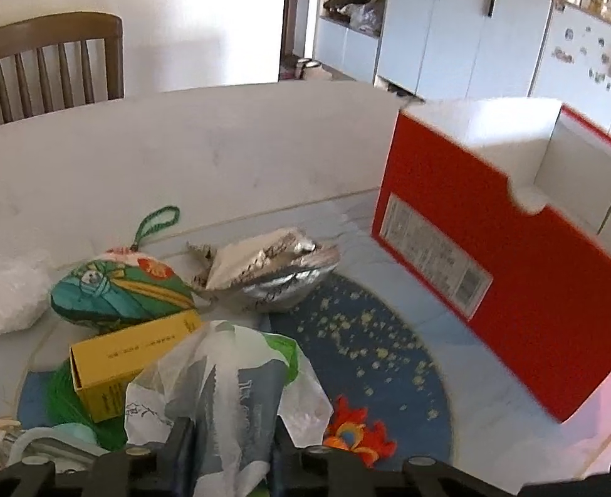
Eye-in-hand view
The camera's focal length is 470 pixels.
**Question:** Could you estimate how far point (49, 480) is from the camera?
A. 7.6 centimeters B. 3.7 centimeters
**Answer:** A. 7.6 centimeters

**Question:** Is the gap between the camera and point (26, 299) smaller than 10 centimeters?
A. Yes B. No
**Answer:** B. No

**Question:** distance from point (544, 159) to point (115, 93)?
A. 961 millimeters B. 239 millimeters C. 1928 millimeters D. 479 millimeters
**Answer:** A. 961 millimeters

